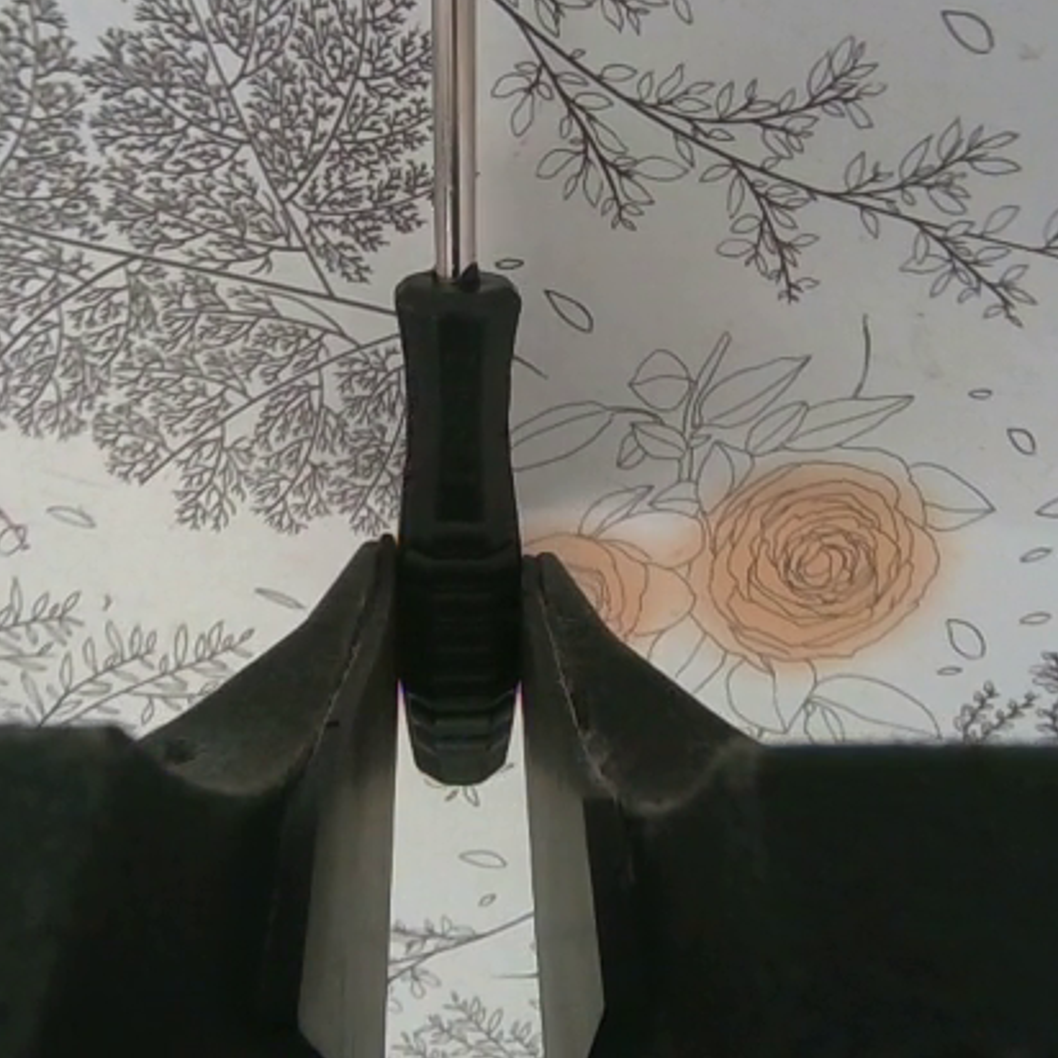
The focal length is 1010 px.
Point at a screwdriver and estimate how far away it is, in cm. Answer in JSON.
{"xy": [458, 312], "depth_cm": 12.0}
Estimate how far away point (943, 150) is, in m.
0.135
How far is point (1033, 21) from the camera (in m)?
0.128
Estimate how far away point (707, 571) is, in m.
0.166
